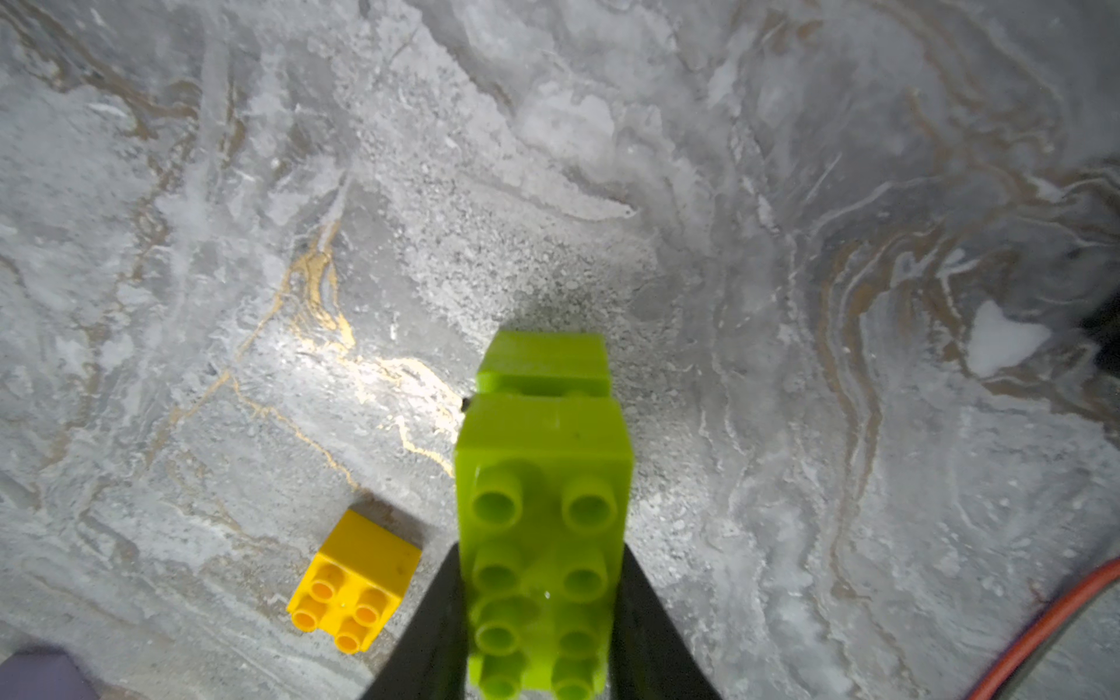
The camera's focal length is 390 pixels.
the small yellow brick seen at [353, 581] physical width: 0.031 metres
